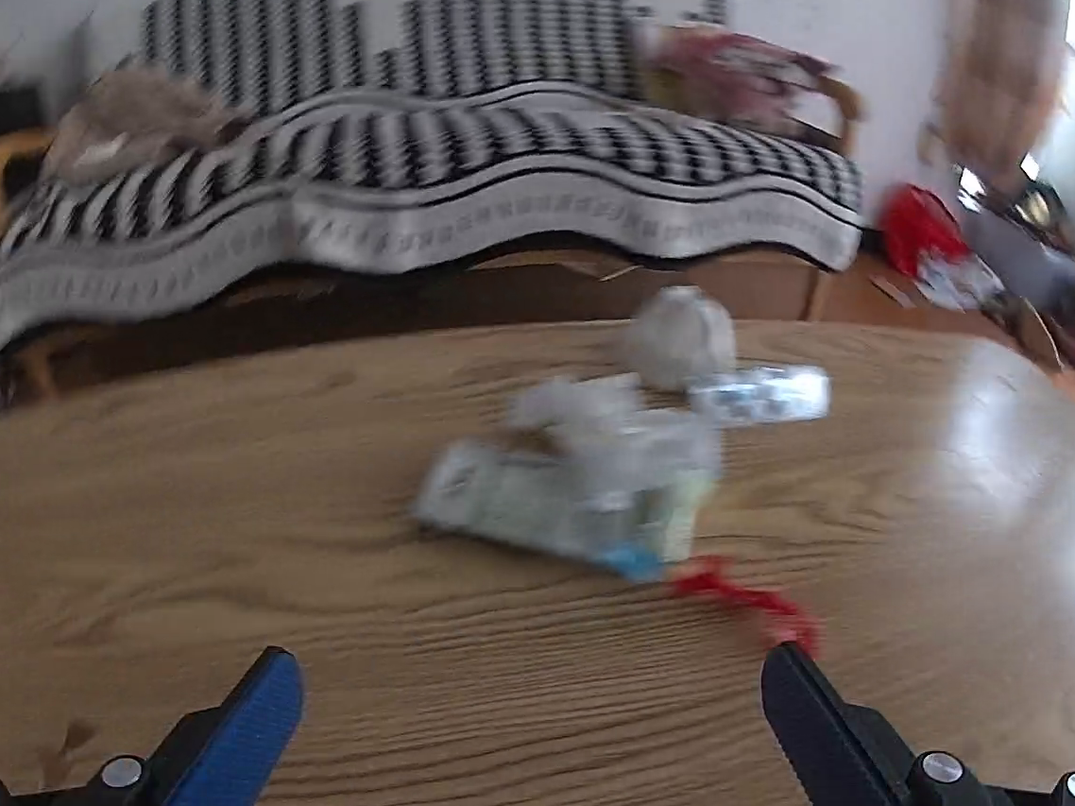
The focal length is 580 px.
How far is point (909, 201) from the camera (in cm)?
167.3
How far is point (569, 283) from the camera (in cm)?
143.8
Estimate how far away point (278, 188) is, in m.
0.700
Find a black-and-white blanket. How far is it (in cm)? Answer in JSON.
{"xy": [431, 158], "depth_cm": 75.2}
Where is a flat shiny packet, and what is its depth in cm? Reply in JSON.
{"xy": [760, 396], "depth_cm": 33.6}
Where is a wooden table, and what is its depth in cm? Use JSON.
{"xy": [145, 536], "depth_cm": 26.6}
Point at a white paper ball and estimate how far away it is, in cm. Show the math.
Location: (679, 337)
Edges: (637, 312), (723, 373)
Size in pixels = sqrt((723 - 637)^2 + (373 - 312)^2) = 105 px
Real size ≈ 6.7 cm
Distance = focal length * real size / size in pixels = 580 * 6.7 / 105 = 37.0 cm
